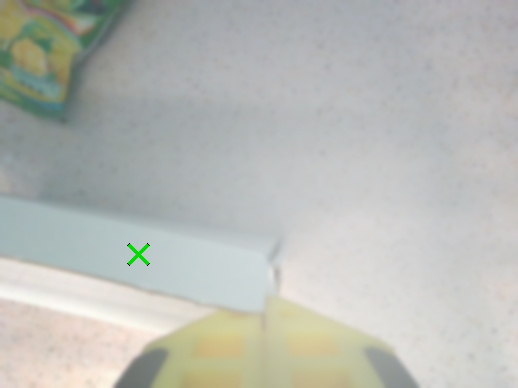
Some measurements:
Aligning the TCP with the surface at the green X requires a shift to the left.
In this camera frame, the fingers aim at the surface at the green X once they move up.
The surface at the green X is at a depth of ten centimetres.
